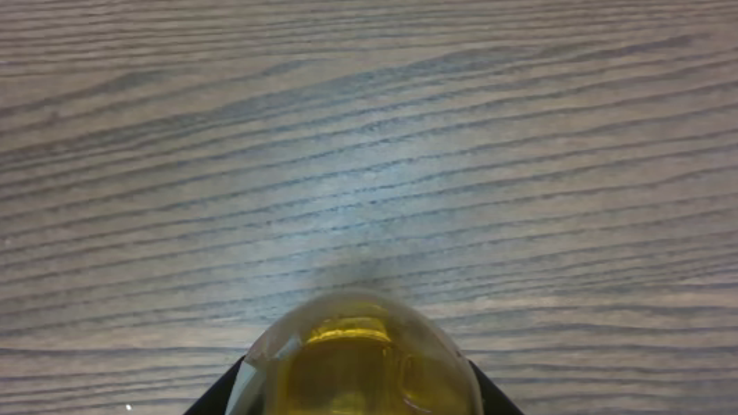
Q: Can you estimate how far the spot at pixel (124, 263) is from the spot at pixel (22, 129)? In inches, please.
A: Straight line: 3.2 inches.
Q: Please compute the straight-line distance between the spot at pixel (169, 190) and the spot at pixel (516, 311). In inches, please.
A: I'd say 6.6 inches.
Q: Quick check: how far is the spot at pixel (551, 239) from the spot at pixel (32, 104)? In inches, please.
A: Roughly 9.9 inches in a straight line.
